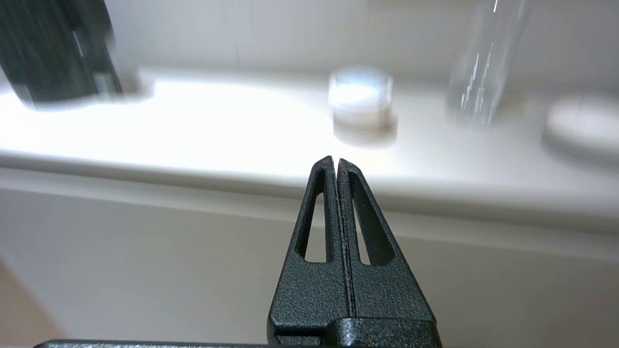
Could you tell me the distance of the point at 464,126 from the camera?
413 mm

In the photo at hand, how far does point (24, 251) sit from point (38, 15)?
0.331m

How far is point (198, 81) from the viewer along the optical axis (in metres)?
0.553

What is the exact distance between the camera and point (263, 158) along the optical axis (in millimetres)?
356

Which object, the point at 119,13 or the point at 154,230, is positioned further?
the point at 119,13

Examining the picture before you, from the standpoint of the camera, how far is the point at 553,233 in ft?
0.981

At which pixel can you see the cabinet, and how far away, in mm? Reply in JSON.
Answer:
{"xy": [194, 252], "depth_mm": 389}

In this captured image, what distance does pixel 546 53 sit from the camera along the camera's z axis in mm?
478

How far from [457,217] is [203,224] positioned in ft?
0.893

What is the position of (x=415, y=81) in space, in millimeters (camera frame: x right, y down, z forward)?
(182, -166, 538)

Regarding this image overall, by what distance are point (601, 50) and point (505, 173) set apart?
322mm

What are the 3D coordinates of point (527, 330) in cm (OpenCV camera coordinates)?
(24.7, 17.3, 35.2)

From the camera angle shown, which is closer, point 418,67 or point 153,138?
point 153,138

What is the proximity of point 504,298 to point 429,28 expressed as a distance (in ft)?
1.310

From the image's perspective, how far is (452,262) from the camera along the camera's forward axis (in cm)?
32.2

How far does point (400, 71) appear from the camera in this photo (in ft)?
1.771

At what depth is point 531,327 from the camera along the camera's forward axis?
13.74 inches
